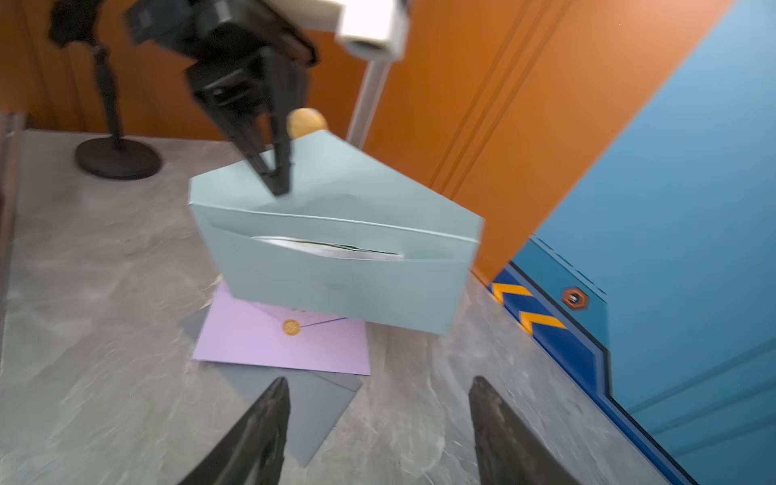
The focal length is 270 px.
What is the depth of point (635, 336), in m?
0.493
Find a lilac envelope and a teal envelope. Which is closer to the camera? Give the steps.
Lilac envelope: pixel (243, 336), depth ~ 34.3 cm
Teal envelope: pixel (351, 204), depth ~ 19.8 cm
Compare the depths: 19.8 < 34.3
Answer: teal envelope
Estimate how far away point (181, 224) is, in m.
0.445
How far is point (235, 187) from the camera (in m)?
0.209
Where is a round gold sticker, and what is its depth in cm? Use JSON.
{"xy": [292, 327], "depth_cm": 37.7}
